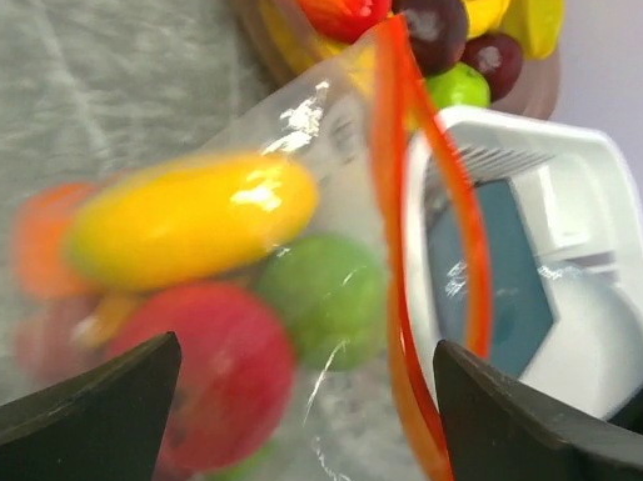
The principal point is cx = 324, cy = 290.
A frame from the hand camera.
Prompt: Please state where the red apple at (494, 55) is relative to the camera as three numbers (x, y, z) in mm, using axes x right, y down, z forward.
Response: (180, -249, 513)

